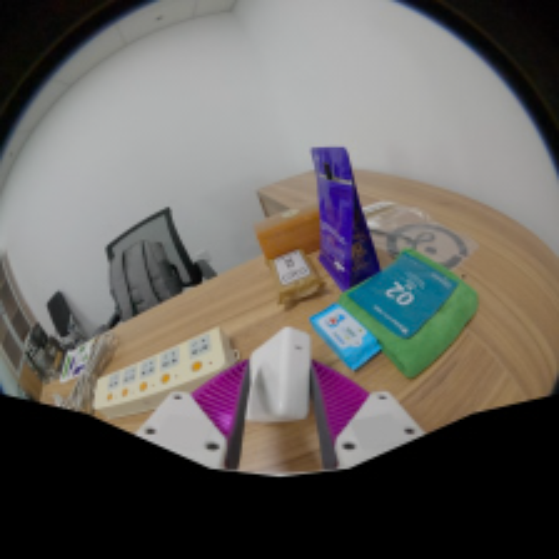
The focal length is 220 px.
The camera sees the spot at (340, 415) at a depth of 8.2 cm.
From where the picture was taken, the spot at (158, 398) is about 21.0 cm away.
In the comparison between the spot at (425, 223) and the spot at (210, 245), the closer to the camera is the spot at (425, 223).
Seen from the camera, of the spot at (340, 422) and the spot at (230, 111) the further one is the spot at (230, 111).
From the viewpoint of this photo, the spot at (385, 183) is 64.5 cm away.
